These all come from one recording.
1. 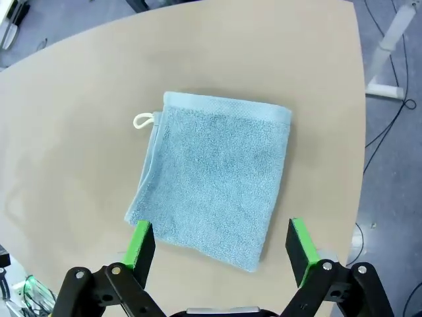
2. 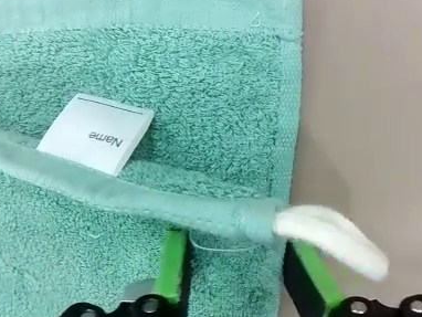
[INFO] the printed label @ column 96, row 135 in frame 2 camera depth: 129 mm
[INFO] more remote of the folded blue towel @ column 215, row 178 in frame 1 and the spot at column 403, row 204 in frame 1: the spot at column 403, row 204 in frame 1
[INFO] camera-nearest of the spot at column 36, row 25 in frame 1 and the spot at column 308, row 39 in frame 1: the spot at column 308, row 39 in frame 1
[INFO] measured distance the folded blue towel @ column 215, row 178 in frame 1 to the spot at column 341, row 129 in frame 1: 163 mm
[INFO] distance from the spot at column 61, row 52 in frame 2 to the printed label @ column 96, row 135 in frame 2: 39 mm
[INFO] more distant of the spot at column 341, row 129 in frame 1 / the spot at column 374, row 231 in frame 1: the spot at column 374, row 231 in frame 1
